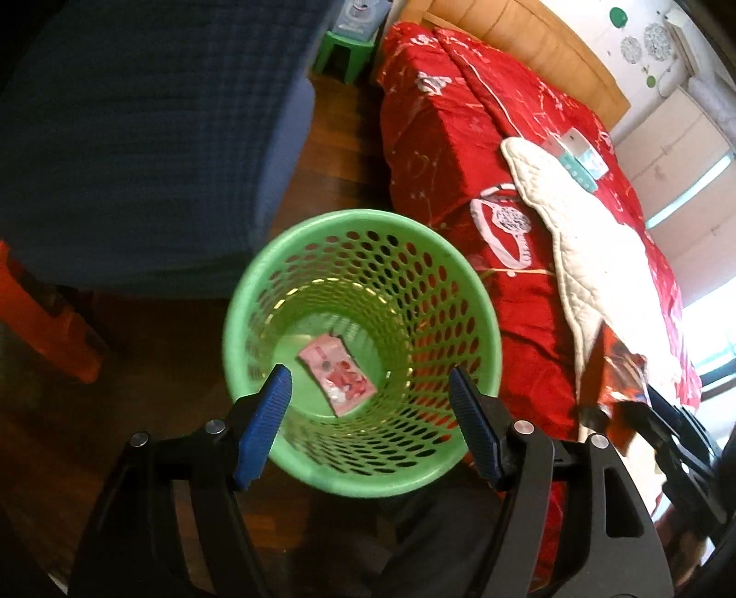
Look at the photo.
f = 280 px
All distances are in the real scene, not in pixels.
The spot at pixel (419, 524) to the spot at pixel (333, 418), how far?
8.8 in
Work out how far the spot at pixel (542, 170) is from the camera's viewpoint.
15.7 in
Quick one: depth of the spot at pixel (391, 399)?
16.4 in
In the actual world, the spot at pixel (301, 524) is how far from the spot at pixel (454, 291)?
23.4 in
Where along the depth axis is the spot at pixel (454, 291), counting from the camera?
12.7 in
